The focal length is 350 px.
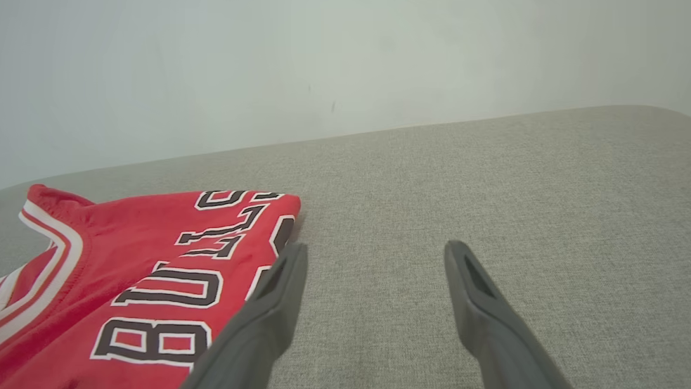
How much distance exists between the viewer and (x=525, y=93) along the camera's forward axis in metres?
0.554

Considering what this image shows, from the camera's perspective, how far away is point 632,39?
493mm

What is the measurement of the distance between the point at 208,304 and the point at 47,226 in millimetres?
180

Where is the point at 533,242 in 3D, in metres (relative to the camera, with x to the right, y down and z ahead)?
(0.122, 0.030, 0.207)

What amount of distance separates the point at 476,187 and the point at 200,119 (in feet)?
1.799

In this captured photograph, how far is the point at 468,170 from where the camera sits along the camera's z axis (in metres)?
0.300

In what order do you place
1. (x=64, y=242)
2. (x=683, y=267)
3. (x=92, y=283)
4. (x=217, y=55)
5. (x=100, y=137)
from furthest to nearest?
(x=100, y=137) → (x=217, y=55) → (x=64, y=242) → (x=92, y=283) → (x=683, y=267)

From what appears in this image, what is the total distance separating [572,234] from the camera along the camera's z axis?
8.11 inches

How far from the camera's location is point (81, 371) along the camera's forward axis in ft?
0.546

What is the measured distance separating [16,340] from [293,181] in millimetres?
223

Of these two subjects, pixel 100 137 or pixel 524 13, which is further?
pixel 100 137

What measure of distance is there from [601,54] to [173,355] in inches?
26.20

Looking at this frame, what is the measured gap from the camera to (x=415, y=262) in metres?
0.213

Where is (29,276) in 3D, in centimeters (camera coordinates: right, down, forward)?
(-20.7, 5.4, 23.3)

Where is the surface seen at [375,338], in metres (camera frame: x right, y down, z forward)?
(0.015, 0.077, 0.176)

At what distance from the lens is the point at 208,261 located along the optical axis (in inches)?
8.43

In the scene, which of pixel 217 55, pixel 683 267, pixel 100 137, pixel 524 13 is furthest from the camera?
pixel 100 137

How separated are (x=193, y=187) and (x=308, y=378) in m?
0.268

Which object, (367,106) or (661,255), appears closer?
(661,255)

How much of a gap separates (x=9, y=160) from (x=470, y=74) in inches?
36.45

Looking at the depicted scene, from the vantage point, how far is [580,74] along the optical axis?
527mm

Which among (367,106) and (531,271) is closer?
(531,271)

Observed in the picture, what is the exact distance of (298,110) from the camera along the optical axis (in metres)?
0.629
